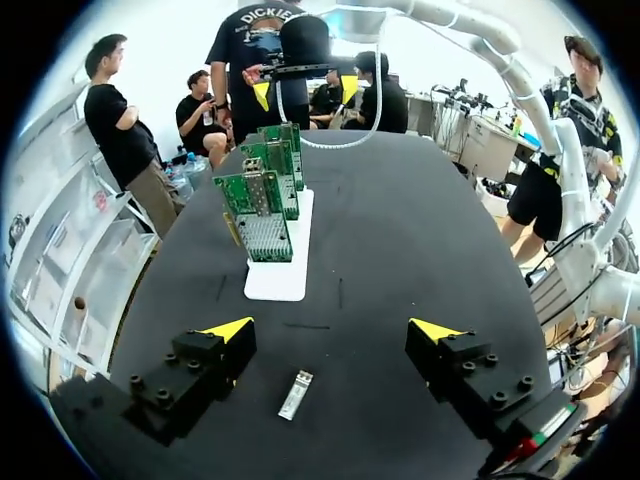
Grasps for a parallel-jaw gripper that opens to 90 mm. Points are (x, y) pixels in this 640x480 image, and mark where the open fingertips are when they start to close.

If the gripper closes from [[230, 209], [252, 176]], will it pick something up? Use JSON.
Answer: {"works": true}

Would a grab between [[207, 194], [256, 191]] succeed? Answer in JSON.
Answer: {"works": false, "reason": "finger_hits_object"}

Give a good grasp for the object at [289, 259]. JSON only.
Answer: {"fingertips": [[208, 193], [287, 191]]}

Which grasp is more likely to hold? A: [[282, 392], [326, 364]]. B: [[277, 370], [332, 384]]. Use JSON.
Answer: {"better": "B", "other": "slips"}

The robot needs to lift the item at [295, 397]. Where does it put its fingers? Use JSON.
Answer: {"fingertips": [[279, 369], [330, 387]]}

